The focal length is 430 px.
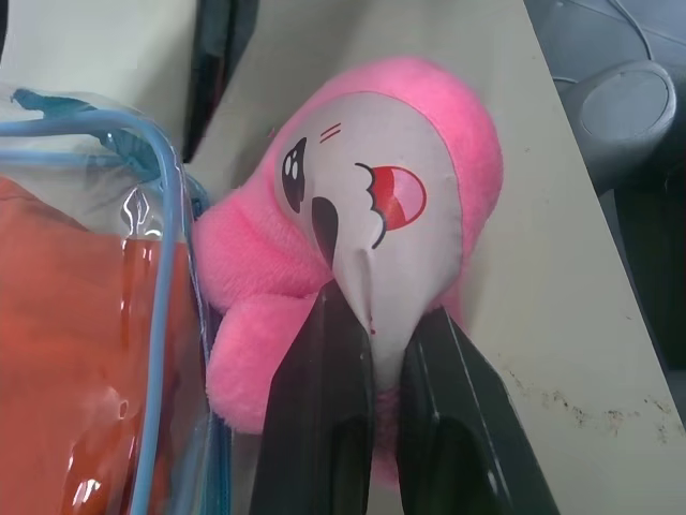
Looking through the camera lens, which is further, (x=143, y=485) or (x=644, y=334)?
(x=644, y=334)

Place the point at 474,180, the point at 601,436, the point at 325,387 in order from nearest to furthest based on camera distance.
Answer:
the point at 325,387 → the point at 474,180 → the point at 601,436

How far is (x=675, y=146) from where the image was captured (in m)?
0.301

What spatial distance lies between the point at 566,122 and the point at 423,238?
15.0 centimetres

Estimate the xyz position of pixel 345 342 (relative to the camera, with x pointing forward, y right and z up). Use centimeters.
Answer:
(6.5, 0.0, -1.3)

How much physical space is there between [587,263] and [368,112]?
0.122 meters

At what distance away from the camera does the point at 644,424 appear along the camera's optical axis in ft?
0.469

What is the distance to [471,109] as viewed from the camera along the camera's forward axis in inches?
3.46

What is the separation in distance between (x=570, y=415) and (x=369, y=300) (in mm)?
115

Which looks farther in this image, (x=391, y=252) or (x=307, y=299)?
(x=307, y=299)

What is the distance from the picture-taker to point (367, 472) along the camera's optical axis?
0.063 metres

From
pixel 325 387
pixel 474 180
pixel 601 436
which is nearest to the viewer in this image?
pixel 325 387

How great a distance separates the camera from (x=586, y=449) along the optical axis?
141 mm

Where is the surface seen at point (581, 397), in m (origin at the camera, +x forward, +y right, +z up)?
(0.147, 0.084, -0.049)

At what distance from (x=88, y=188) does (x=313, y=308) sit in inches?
5.82

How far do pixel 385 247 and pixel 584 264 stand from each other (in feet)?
0.413

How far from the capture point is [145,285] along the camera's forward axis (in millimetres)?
128

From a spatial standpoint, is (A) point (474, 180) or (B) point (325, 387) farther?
(A) point (474, 180)

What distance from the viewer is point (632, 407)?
14.5 centimetres

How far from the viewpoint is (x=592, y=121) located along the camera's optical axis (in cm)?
30.6

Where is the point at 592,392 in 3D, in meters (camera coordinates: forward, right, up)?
(0.147, 0.088, -0.047)

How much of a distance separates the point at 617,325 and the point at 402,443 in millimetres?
125

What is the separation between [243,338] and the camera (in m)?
0.094
